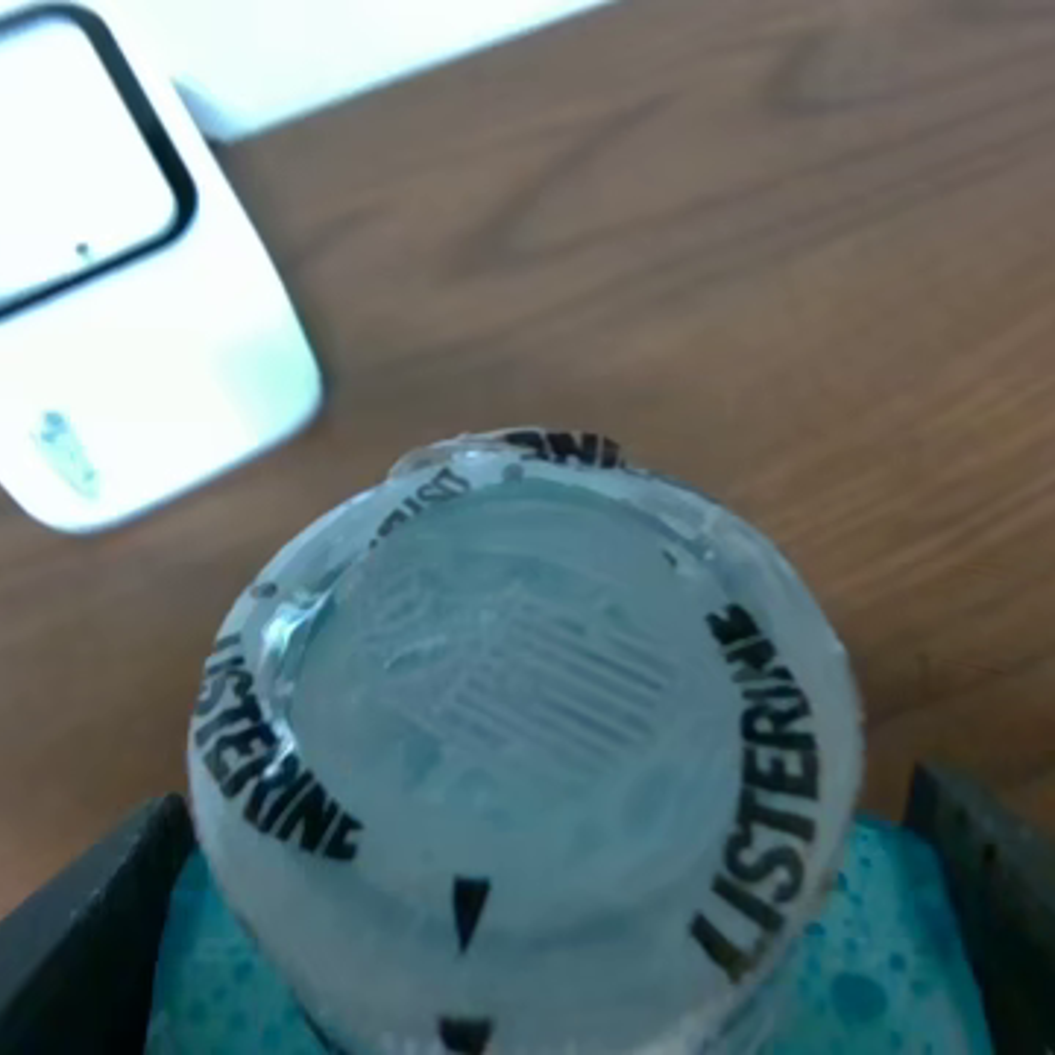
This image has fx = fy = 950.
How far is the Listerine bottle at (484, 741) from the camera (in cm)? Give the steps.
Physical span ≈ 5.2 cm
Edges: (189, 741), (860, 741)
Apparent span = 860 − 189 = 671 px
Depth = focal length × physical span ÷ apparent span = 950 × 5.2 ÷ 671 = 7.4 cm
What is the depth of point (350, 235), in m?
0.332
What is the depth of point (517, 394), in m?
0.292
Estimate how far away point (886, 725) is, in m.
0.232
